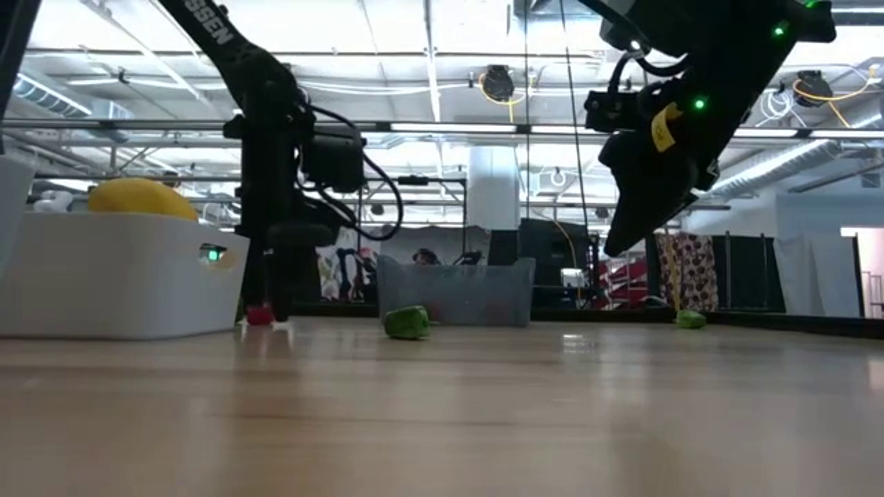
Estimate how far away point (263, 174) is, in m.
0.479
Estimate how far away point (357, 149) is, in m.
0.526
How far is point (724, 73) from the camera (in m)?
0.317
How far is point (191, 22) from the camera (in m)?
0.468
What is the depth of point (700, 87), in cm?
32.7
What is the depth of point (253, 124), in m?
0.483
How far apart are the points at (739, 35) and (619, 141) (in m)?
0.112
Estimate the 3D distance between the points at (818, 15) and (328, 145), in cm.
43.9
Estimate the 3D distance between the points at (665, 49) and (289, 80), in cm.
36.8
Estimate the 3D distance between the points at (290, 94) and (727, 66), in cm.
40.5
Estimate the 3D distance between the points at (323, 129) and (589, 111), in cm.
30.9
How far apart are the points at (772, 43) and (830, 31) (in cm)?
4.7
